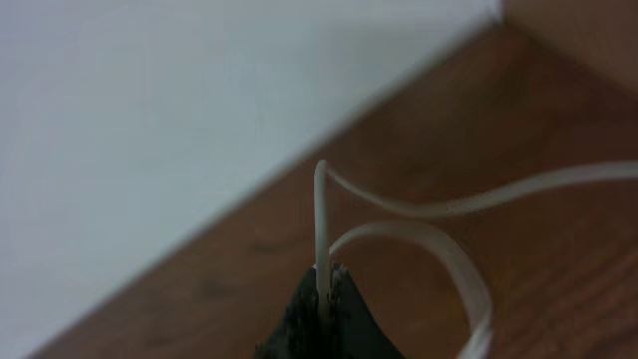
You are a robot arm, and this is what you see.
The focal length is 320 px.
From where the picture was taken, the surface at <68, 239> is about 35cm away.
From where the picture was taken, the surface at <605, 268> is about 25cm away.
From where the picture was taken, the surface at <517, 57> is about 35cm away.
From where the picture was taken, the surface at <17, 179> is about 28cm away.
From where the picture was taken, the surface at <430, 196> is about 33cm away.
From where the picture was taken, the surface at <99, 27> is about 23cm away.
